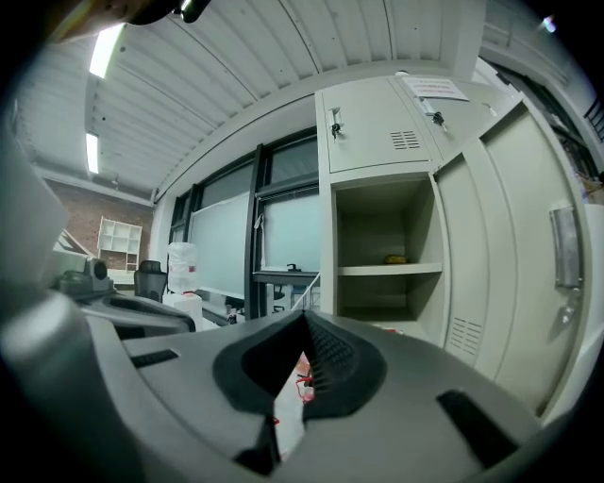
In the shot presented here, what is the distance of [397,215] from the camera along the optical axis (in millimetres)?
617

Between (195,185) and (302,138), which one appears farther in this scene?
(195,185)

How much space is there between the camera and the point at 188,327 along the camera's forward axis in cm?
8.8

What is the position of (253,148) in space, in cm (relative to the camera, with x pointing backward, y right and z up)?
(-164.8, -68.3, 123.6)

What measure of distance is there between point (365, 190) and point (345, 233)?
0.370 m

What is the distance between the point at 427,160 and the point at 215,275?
2.146m

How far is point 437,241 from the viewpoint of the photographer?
11.32 inches

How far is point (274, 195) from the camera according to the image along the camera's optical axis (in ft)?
4.497

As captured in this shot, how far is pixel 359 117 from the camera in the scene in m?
0.337

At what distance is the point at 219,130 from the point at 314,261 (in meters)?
2.172

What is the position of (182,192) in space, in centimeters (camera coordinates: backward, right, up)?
(-257.4, -277.3, 110.1)

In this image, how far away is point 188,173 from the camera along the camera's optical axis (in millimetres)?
2023

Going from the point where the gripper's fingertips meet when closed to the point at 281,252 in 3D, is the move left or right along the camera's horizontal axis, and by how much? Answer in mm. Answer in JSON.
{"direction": "left", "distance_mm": 204}

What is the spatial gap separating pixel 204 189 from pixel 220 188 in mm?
658

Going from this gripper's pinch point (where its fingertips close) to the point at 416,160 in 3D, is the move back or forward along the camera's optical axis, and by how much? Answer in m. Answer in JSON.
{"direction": "forward", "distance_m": 0.156}

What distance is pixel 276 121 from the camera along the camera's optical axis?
1.266m

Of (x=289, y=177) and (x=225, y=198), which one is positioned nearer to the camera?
(x=289, y=177)

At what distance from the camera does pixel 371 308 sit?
60.1 cm

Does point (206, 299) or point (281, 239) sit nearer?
point (281, 239)

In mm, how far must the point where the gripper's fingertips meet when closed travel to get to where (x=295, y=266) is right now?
1114

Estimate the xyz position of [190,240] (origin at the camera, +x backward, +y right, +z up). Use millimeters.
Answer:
(-2159, -2050, 21)

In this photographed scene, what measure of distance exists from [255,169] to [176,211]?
8.879 feet

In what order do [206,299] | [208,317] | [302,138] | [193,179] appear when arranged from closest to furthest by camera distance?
[302,138] → [208,317] → [206,299] → [193,179]

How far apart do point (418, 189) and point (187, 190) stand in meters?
3.738

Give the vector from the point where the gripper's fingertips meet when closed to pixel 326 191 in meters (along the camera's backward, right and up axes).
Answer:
(-0.242, 0.061, 0.181)

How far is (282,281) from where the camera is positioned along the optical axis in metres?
1.166

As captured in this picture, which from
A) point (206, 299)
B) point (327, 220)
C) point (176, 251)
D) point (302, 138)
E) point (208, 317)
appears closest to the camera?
point (327, 220)
